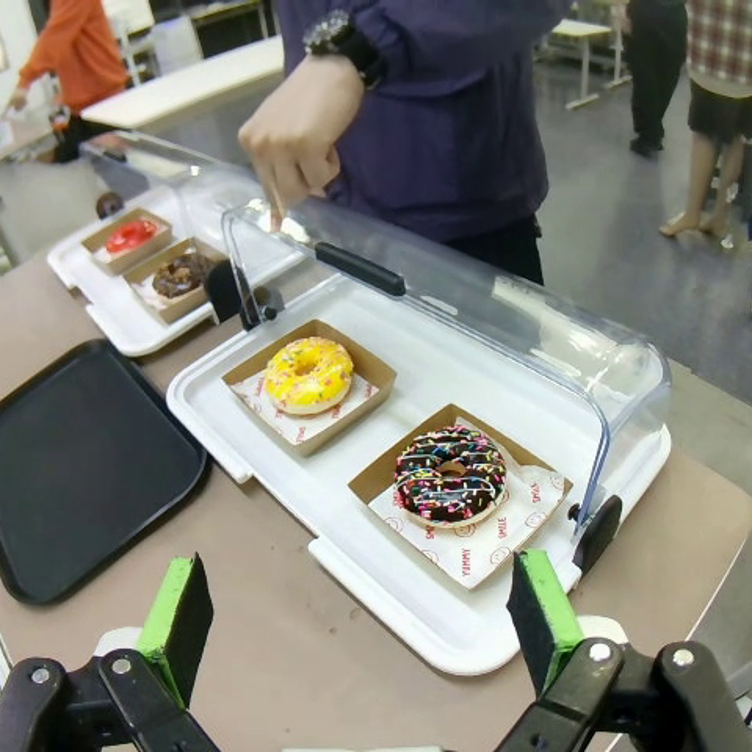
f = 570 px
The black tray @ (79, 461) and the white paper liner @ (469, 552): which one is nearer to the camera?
The white paper liner sits closer.
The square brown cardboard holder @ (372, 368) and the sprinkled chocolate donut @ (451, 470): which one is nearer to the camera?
The sprinkled chocolate donut sits closer.
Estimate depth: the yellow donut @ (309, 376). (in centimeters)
It's 56.2 centimeters away.
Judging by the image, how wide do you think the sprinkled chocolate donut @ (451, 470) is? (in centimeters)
It's about 8.9 centimeters across.
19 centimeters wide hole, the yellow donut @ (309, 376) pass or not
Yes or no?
yes
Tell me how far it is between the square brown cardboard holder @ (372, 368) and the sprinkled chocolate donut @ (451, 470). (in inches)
Best guess: 6.5 inches.
